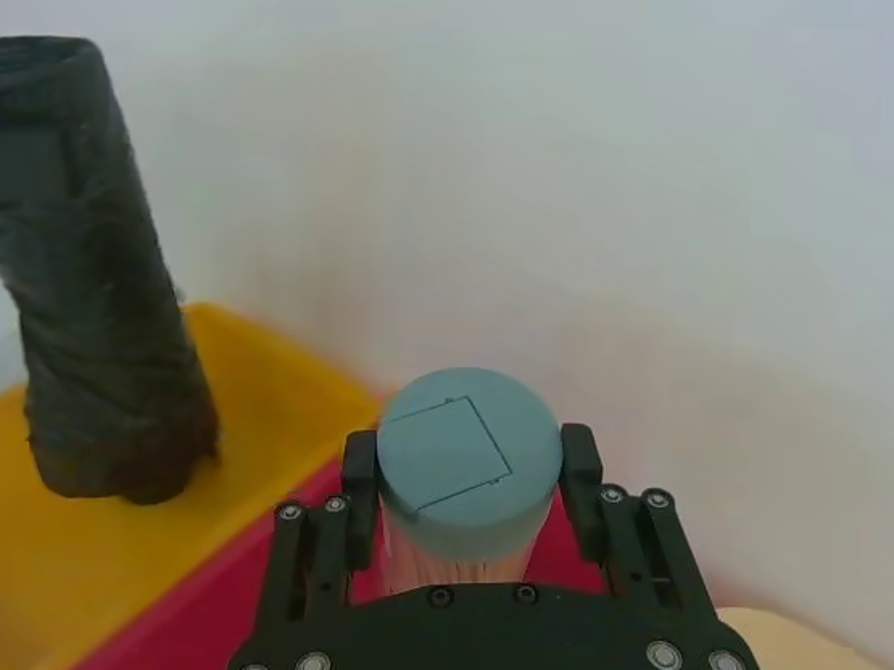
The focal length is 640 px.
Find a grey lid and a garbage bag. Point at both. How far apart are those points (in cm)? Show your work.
Grey lid: at (467, 442), depth ≈ 17.1 cm
Garbage bag: at (31, 168), depth ≈ 16.7 cm
Gap in the image plane ≈ 13.7 cm
Depth gap = 17.1 - 16.7 = 0.4 cm
Distance = √(gap in the image plane² + depth gap²) = √(13.7² + 0.4²) = 13.7 cm
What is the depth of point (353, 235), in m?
0.383
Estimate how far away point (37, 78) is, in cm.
15.8
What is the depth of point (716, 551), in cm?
31.8
